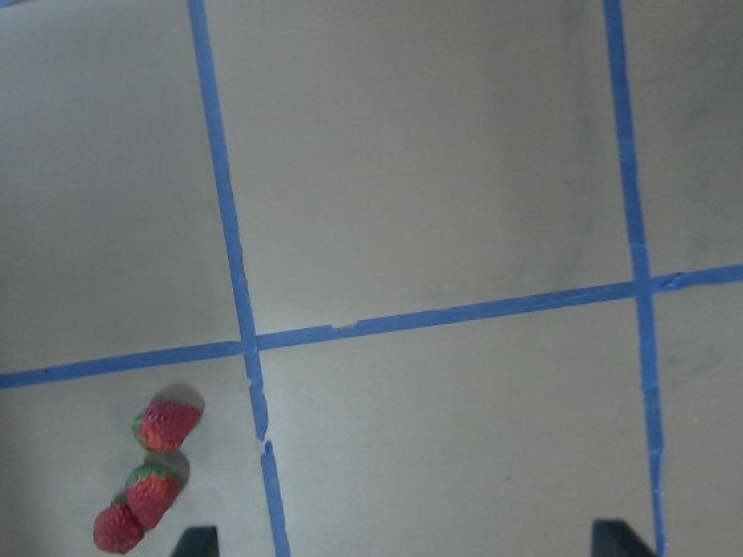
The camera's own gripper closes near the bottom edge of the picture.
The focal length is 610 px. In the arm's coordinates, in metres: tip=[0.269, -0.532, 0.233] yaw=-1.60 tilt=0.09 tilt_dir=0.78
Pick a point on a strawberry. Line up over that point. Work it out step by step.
Strawberry: at (161, 428)
Where the gripper would land: (401, 393)
Gap right in the picture ≈ -0.145 m
Gap up in the picture ≈ -0.015 m
Picture right, in the arm's axes = (cos(yaw), sin(yaw)) = (cos(-1.60), sin(-1.60)) = (-0.029, -1.000)
Picture up, in the arm's axes = (-sin(yaw), cos(yaw)) = (1.000, -0.029)
Move = gap right × picture right + gap up × picture up = -0.145 × (-0.029, -1.000) + (-0.015) × (1.000, -0.029) = (-0.011, 0.145) m
Goal = tip + move = (0.269, -0.532) + (-0.011, 0.145) = (0.258, -0.387) m
Length of the move = √((-0.011)² + 0.145²) = 0.145 m
Lined up to begin with (within 0.02 m)? 0.145 ≥ 0.02, so no
